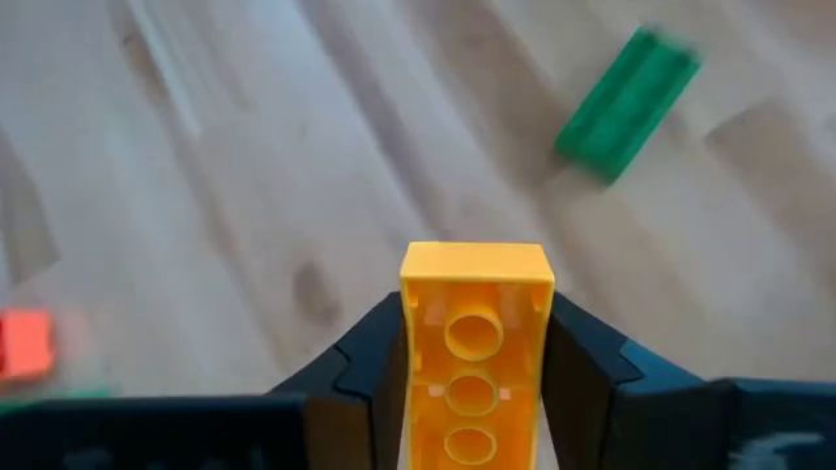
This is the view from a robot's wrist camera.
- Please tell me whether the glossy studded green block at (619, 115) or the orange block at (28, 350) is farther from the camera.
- the orange block
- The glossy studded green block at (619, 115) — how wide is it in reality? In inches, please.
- 1.2 inches
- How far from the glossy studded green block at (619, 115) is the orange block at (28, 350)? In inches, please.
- 11.9 inches
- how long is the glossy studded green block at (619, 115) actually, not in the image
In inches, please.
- 2.5 inches
